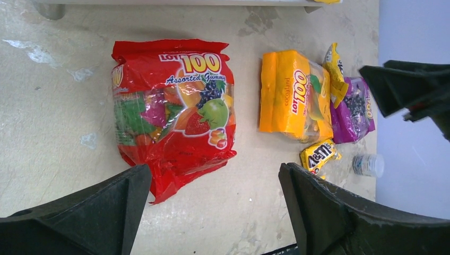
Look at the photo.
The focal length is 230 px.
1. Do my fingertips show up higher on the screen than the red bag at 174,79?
No.
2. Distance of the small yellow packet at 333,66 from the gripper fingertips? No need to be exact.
Looks like 40 cm.
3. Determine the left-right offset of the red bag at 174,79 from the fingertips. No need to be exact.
Estimate: 4 cm left.
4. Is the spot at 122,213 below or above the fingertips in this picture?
In the picture, the spot at 122,213 is below the fingertips.
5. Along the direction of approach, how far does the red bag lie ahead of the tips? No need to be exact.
Looks like 10 cm.
